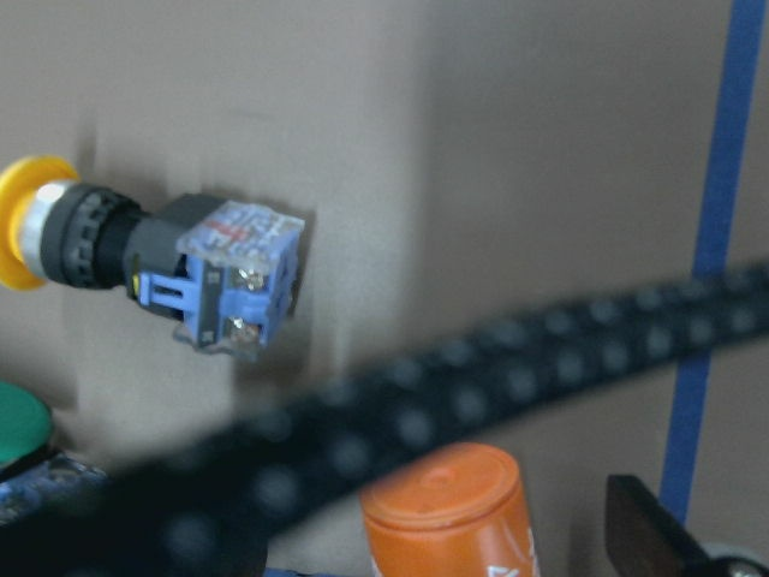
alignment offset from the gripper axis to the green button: left 13 cm and up 1 cm
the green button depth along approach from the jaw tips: 2 cm
